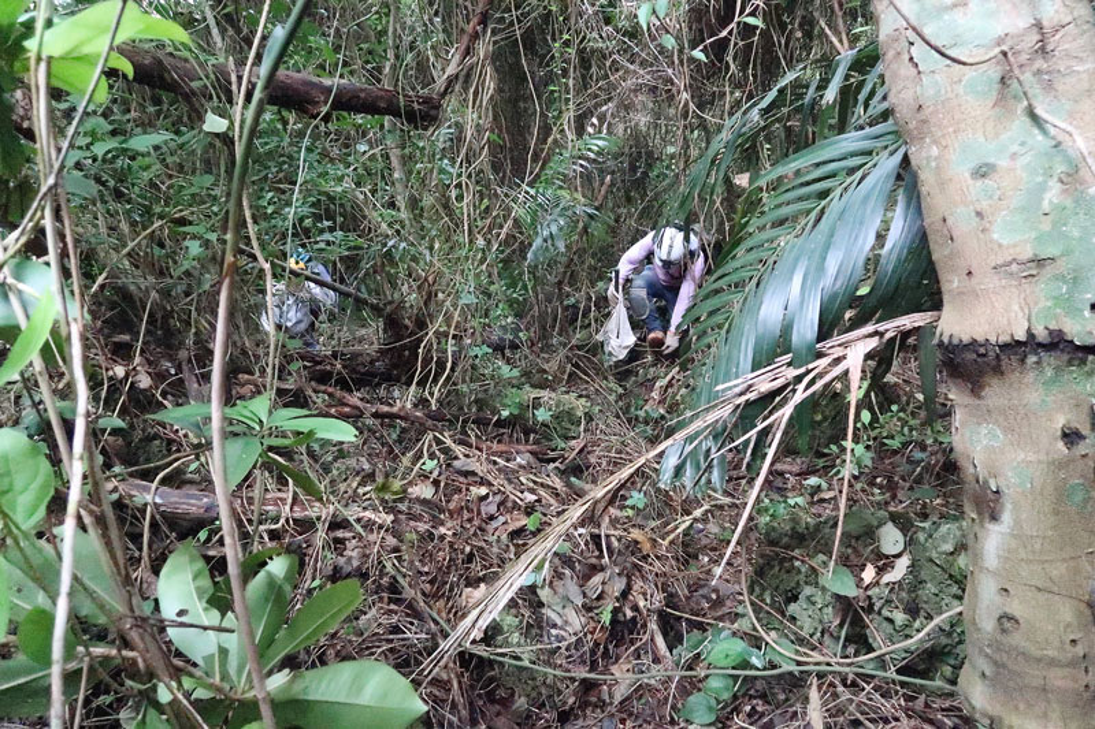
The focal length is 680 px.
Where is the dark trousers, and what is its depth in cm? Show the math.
Position in the image: (650, 298)
Endpoints: (643, 268), (659, 330)
Size in the image = √((659 - 643)² + (330 - 268)²) = 64 px
True size ≈ 37.2 cm
Depth = focal length × true size / size in the image = 680 × 37.2 / 64 = 395.3 cm
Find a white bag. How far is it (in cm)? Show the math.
Position in the image: (617, 333)
Endpoints: (616, 361), (620, 297)
Size in the image = √((620 - 616)² + (361 - 297)²) = 64 px
True size ≈ 35.4 cm
Depth = focal length × true size / size in the image = 680 × 35.4 / 64 = 376.1 cm
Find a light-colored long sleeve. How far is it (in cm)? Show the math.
Position in the image: (687, 292)
Endpoints: (671, 330), (702, 255)
Size in the image = √((702 - 671)² + (330 - 255)²) = 81 px
True size ≈ 44.1 cm
Depth = focal length × true size / size in the image = 680 × 44.1 / 81 = 370.2 cm
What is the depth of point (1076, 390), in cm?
113.1
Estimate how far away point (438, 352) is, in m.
2.860
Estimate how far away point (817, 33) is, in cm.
290.9
